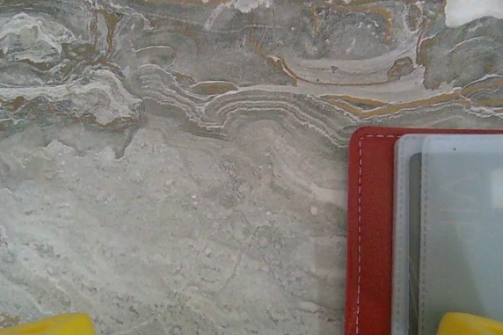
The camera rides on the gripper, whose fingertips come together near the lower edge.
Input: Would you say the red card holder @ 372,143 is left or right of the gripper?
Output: Right.
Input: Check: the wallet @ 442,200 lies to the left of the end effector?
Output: No.
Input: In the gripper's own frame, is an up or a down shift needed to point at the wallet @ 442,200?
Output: Up.
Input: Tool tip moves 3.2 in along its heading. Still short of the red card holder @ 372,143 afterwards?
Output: No.
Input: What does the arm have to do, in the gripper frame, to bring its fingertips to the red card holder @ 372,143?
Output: 35 mm right, 41 mm up, 41 mm forward.
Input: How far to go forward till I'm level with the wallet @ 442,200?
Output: 26 mm.
